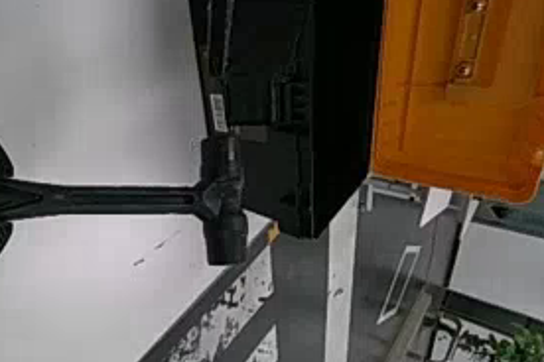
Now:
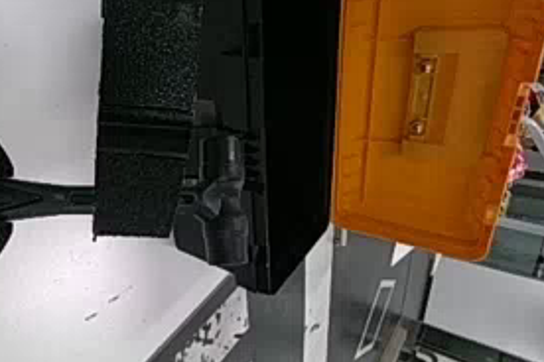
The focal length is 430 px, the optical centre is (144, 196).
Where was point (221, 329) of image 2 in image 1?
[246, 292]
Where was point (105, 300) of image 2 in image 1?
[151, 247]
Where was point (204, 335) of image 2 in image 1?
[229, 298]
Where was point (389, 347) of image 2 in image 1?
[412, 312]
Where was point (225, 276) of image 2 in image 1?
[266, 224]
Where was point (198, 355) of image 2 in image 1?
[223, 317]
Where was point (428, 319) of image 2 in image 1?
[453, 285]
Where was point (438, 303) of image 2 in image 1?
[463, 271]
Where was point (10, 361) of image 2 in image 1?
[68, 299]
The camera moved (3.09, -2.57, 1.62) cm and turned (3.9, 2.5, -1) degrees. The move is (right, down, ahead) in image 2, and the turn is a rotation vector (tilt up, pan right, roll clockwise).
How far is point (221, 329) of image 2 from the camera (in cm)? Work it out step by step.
Same point in image 1: (246, 292)
Lens distortion: small
With the camera's turn undone = (246, 292) rotated by (-3.9, -2.5, 1) degrees = (226, 324)
Disparity in x = 226 − 221 = 5 px, too small to triangulate
Depth ≈ 235.5 cm
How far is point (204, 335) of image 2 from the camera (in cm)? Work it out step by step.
Same point in image 1: (229, 298)
Lens distortion: small
With the camera's turn undone = (229, 298) rotated by (-3.9, -2.5, 1) degrees = (209, 330)
Disparity in x = 209 − 204 = 5 px, too small to triangulate
Depth ≈ 223.8 cm
